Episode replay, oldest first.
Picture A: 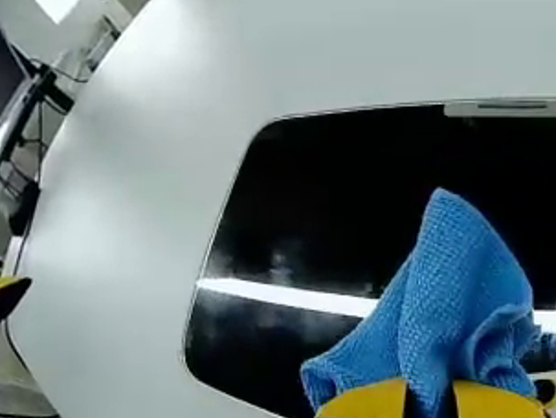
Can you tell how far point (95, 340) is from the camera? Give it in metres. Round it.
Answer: 0.28 m.
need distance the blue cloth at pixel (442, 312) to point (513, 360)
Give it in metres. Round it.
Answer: 0.03 m.
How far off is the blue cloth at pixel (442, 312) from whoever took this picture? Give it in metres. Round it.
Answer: 0.10 m.
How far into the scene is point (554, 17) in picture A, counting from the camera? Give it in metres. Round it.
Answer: 0.17 m.
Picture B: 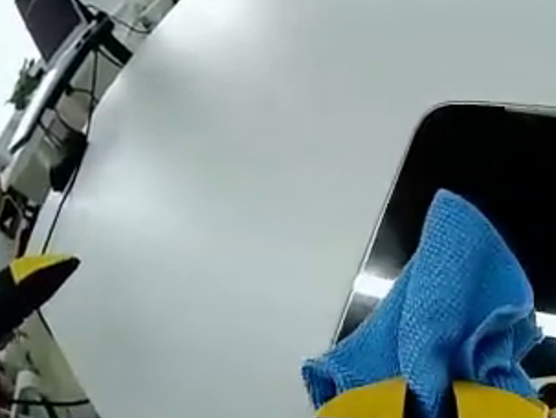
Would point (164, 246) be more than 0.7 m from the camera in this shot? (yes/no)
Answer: No.
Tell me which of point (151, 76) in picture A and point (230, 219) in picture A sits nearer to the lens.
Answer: Point (230, 219) in picture A.
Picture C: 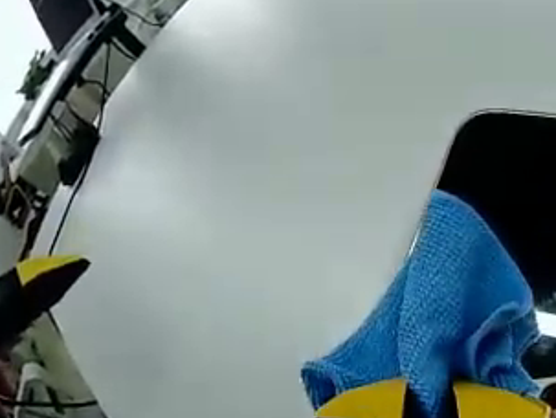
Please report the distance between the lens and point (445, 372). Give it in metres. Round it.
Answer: 0.09 m.
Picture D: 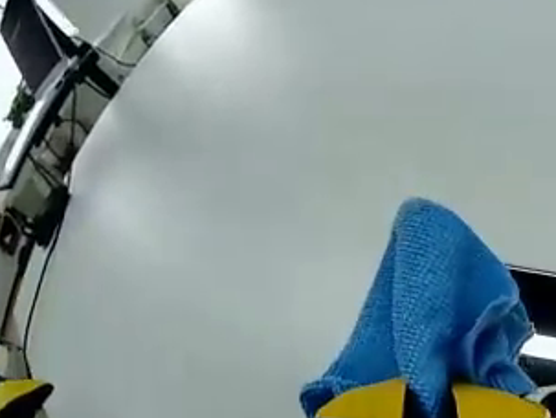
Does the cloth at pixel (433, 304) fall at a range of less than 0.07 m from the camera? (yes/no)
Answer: No.
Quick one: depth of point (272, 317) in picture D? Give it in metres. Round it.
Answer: 0.19 m.
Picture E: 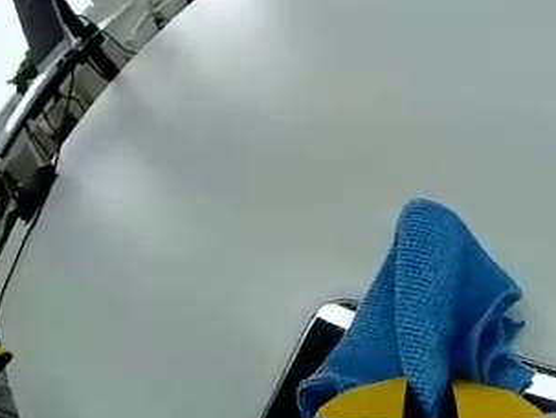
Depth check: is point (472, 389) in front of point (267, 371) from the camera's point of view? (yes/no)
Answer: Yes.
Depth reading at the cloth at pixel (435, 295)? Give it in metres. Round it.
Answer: 0.10 m.
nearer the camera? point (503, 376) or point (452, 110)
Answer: Point (503, 376).
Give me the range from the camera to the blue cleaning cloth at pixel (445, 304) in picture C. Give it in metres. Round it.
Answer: 0.10 m.
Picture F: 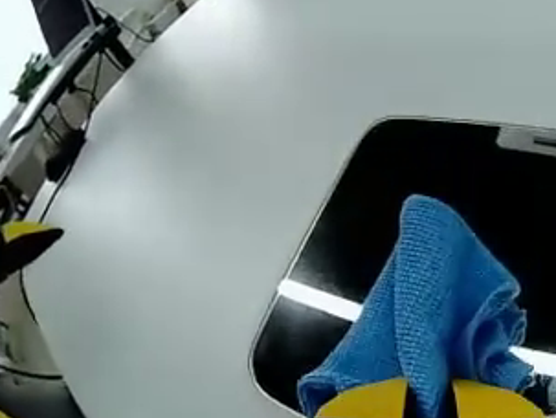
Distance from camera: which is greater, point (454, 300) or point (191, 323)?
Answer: Point (191, 323).
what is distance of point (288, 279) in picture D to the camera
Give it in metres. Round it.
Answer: 0.20 m.
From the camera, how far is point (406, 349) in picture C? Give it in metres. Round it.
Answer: 0.10 m.
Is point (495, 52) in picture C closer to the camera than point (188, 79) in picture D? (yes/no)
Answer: Yes.
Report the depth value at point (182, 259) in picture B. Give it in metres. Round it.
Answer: 0.26 m.
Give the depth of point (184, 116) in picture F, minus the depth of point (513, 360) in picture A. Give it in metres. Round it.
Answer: 0.30 m.
